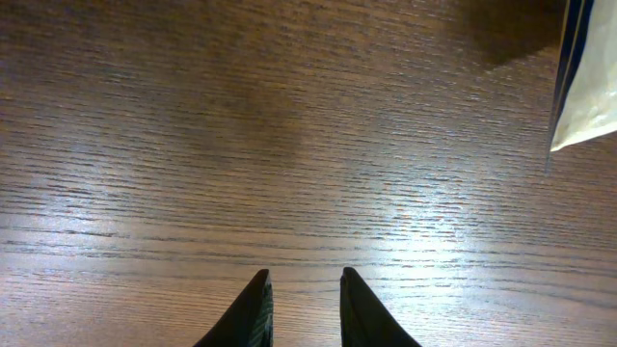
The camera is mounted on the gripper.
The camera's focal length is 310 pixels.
Under 0.079 m from the camera, the point at column 590, row 253? Write 1 for yes and 0 for no. Answer: 0
What distance is the point at column 70, row 265 from the camera at (m)? Answer: 0.130 m
The point at column 562, row 188 vs the point at column 77, row 303: is the first one nearer the camera? Write 1 for yes and 0 for no. Answer: 1
which of the point at column 158, row 117 and the point at column 543, row 218 does the camera see from farther away Answer: The point at column 543, row 218
